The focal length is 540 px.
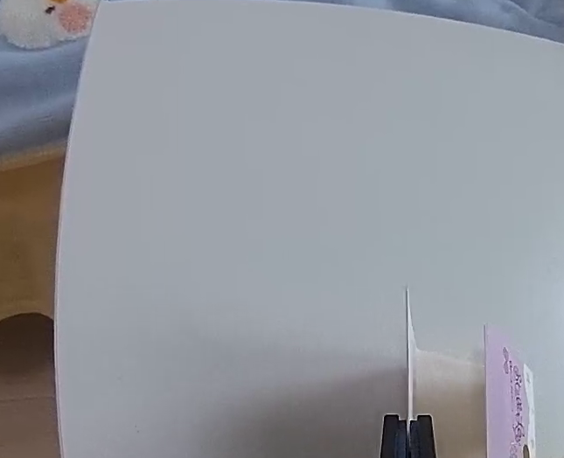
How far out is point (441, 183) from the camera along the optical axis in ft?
0.664

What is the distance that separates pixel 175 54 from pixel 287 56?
0.160 ft

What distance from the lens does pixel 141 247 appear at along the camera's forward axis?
168mm

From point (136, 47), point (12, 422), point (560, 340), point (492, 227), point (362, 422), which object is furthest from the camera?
point (12, 422)

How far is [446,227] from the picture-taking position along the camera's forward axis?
7.52 inches

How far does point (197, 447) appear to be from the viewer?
13.7 centimetres

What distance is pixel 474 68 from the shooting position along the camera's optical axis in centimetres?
25.2

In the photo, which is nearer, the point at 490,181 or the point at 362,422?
the point at 362,422

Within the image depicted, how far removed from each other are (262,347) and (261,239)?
0.123ft

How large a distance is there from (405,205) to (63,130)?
22.1 centimetres

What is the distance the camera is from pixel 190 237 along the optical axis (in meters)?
0.173

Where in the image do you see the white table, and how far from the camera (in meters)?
[315,165], 0.197 meters

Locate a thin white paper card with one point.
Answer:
[410, 357]

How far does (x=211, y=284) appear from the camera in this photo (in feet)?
0.541

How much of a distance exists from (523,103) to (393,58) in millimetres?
69

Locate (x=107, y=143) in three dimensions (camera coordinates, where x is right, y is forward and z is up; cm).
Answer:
(-6.5, 19.0, 3.2)

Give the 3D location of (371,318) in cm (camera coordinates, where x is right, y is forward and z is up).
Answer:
(2.8, 16.6, -2.8)

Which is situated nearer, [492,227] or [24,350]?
[492,227]

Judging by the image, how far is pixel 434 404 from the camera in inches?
5.06
